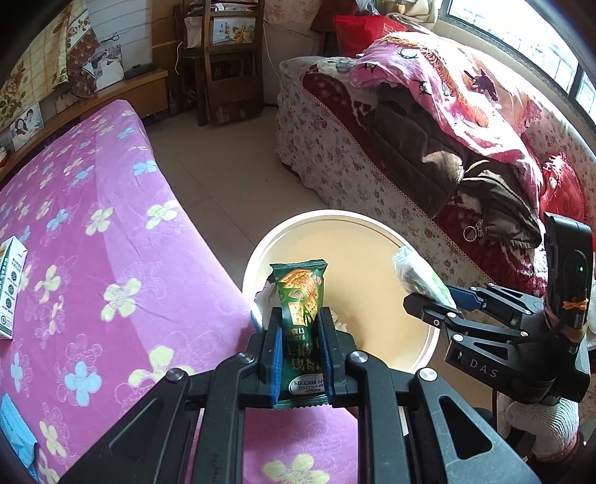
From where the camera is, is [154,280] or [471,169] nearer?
[154,280]

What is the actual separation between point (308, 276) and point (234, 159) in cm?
99.4

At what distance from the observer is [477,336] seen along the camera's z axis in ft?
0.359

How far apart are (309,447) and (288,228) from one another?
257 mm

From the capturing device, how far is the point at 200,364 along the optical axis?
0.127m

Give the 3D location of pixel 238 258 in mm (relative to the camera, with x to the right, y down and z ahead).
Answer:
(-179, 10, 685)

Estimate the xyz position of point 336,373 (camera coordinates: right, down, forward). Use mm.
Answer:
(14, 42, 73)

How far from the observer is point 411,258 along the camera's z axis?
16.1 centimetres

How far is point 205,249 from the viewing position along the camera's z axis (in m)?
0.180

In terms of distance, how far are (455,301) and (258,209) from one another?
0.726 m

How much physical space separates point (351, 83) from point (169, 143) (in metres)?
1.037

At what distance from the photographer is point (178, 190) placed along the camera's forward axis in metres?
0.815

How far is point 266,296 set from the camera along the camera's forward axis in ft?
0.418

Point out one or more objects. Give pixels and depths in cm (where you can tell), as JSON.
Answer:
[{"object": "table", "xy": [93, 231]}, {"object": "green biscuit wrapper", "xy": [301, 298], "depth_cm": 11.4}]

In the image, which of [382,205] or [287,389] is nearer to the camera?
[287,389]

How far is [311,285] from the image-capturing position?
12.3 cm

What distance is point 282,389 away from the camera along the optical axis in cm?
9.5
